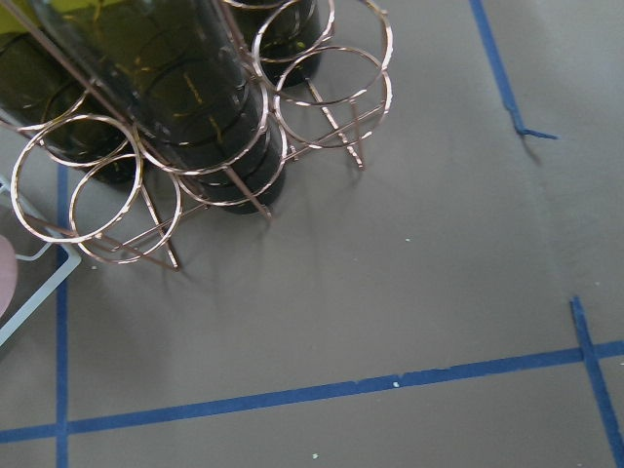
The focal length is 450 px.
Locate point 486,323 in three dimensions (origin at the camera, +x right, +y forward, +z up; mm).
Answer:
(128, 334, -64)

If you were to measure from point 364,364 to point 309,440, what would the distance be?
2.64 inches

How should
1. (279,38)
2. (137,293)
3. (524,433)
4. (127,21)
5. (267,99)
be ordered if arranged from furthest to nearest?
1. (137,293)
2. (279,38)
3. (524,433)
4. (267,99)
5. (127,21)

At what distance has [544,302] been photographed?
33.3cm

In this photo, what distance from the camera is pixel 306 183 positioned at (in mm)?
383

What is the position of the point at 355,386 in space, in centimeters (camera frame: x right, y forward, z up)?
(3.2, 33.5, -11.1)

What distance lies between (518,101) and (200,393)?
348 millimetres

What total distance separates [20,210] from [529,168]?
0.365 metres

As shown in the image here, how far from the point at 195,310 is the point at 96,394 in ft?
0.332

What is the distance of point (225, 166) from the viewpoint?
0.272 m

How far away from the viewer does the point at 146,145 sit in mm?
283

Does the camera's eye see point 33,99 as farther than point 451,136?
No

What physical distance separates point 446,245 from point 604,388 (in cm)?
14.5

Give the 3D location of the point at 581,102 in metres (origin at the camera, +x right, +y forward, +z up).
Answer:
(0.220, 0.370, 0.110)

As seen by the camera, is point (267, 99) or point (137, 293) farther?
point (137, 293)

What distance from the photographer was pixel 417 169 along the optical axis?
14.69 inches

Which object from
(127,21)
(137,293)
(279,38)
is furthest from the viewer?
(137,293)

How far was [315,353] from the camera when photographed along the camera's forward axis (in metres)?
0.345

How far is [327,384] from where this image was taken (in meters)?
0.338

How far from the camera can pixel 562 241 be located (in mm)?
343

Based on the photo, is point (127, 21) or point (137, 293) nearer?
point (127, 21)

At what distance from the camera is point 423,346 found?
33.6 centimetres

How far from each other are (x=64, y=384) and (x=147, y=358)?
0.236 feet
